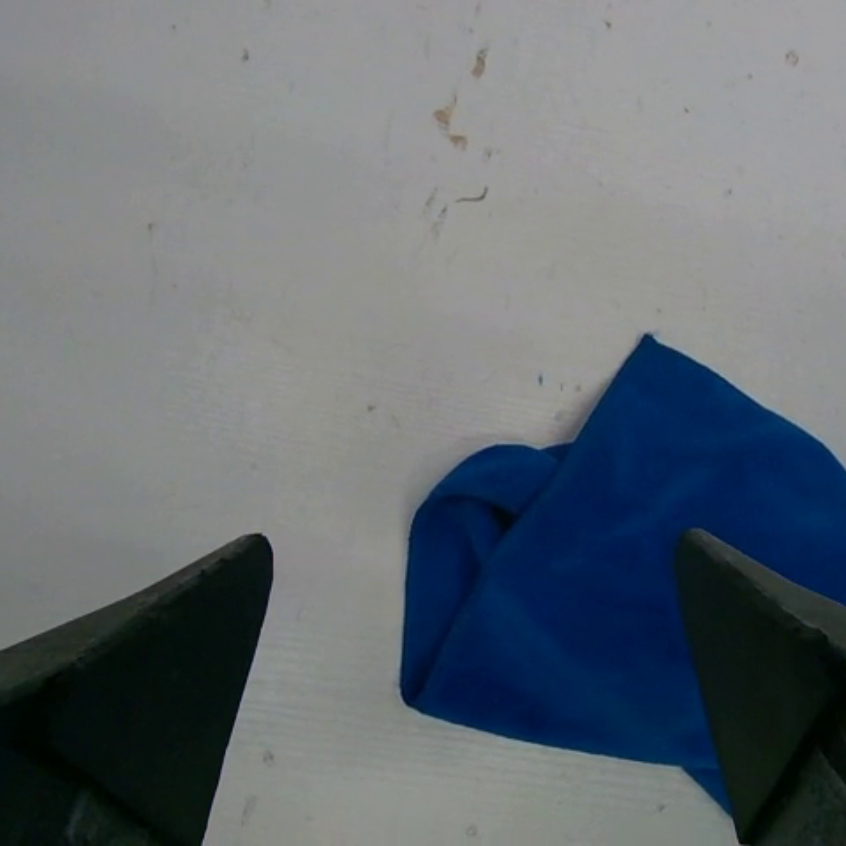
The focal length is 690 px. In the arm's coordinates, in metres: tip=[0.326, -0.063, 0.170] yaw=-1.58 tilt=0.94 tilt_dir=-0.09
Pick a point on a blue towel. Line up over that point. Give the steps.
Blue towel: at (545, 633)
Spot straight below the gripper: (444, 519)
Error right in the image: about 0.042 m
Error up in the image: about -0.048 m
Image right, in the arm's axes = (cos(yaw), sin(yaw)) = (cos(-1.58), sin(-1.58)) = (-0.009, -1.000)
Image up, in the arm's axes = (-sin(yaw), cos(yaw)) = (1.000, -0.009)
Move = error right * image right + error up * image up = 0.042 * (-0.009, -1.000) + (-0.048) * (1.000, -0.009) = (-0.048, -0.042) m
New position = tip + move = (0.326, -0.063) + (-0.048, -0.042) = (0.278, -0.105) m
Distance to move = sqrt((-0.048)^2 + (-0.042)^2) = 0.064 m
Lined up before moving (within 0.02 m)? 0.064 >= 0.02, so no
